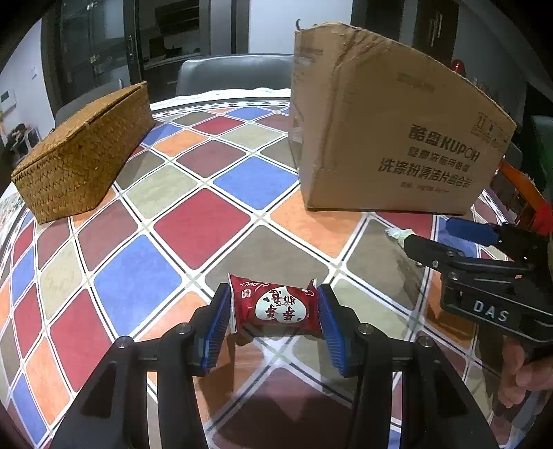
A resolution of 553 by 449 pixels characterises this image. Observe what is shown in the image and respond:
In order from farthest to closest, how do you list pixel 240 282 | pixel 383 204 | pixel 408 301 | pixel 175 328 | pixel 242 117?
1. pixel 242 117
2. pixel 383 204
3. pixel 408 301
4. pixel 240 282
5. pixel 175 328

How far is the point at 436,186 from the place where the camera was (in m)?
0.161

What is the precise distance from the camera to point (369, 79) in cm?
9.2

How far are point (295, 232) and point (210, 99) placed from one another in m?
0.442

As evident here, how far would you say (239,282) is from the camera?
11.4 centimetres

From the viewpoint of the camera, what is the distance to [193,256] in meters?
0.153

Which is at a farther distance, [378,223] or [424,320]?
[378,223]

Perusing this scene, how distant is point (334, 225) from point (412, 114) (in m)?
0.113

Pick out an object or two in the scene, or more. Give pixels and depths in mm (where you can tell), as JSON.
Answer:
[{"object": "table", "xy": [221, 221], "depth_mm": 176}, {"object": "woven basket box", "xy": [83, 152]}, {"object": "red snack packet", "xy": [275, 307], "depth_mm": 103}, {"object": "grey chair", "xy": [232, 74], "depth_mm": 468}]

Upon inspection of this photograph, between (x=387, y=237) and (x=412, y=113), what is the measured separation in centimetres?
11.0

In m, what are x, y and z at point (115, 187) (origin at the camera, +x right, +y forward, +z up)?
(-0.197, 0.206, 0.059)

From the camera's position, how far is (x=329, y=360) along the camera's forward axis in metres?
0.111

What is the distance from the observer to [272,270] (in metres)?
0.150

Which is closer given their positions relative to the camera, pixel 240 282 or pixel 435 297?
pixel 240 282

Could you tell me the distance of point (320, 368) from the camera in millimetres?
108

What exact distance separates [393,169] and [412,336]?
13.1 centimetres

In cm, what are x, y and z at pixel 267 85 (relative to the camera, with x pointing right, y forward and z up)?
(-1.9, 49.4, 42.3)

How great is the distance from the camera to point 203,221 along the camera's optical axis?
176 millimetres
